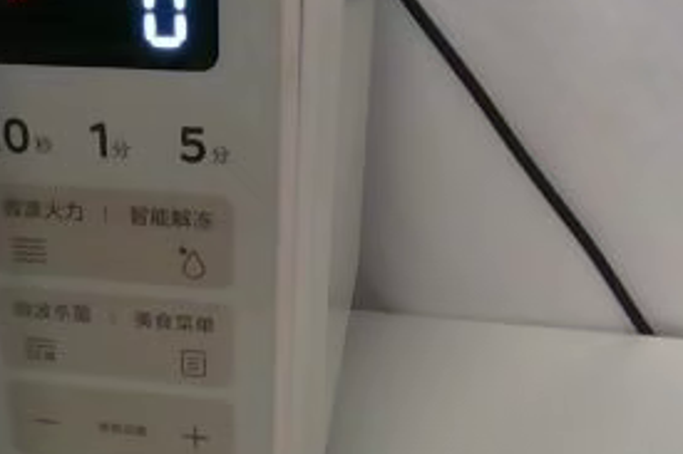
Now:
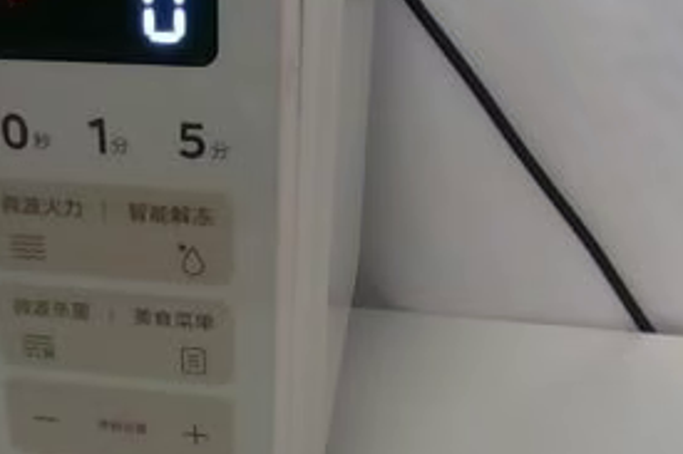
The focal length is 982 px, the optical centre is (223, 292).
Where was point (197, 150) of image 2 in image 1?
[197, 154]
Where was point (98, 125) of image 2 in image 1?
[99, 129]
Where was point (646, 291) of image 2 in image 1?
[645, 293]
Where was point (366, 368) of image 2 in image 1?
[365, 370]
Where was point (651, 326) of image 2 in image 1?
[651, 328]
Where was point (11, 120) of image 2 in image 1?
[12, 124]
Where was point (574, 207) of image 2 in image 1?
[573, 209]
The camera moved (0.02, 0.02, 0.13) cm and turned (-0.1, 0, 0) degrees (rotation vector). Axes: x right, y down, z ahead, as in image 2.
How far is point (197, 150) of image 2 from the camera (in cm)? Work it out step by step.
Match in image 1: (197, 154)
Lens distortion: small
With the camera's turn undone = (197, 154) rotated by (0.1, 0, 0) degrees = (197, 152)
Shift in y = 152 - 150 = 2 px, too small to triangulate
Depth by eye ≈ 20.9 cm
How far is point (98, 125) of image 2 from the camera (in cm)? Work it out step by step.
Match in image 1: (99, 129)
Lens distortion: small
With the camera's turn undone = (99, 129) rotated by (0.1, 0, 0) degrees = (99, 127)
Shift in y = 127 - 125 = 2 px, too small to triangulate
Depth by eye ≈ 21.0 cm
